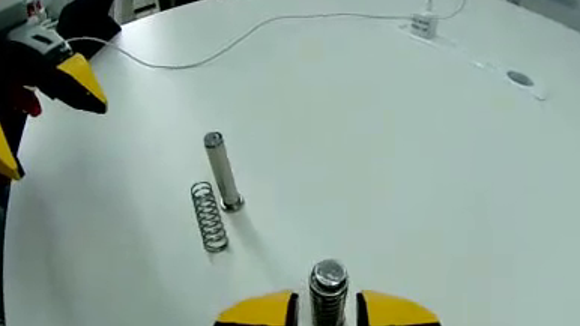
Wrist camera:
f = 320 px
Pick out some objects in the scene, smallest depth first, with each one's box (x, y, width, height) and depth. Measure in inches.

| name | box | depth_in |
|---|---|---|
| metal spring | [191, 182, 37, 70] | 7.1 |
| metal pin | [204, 132, 39, 80] | 7.9 |
| white power adapter | [410, 11, 30, 30] | 17.5 |

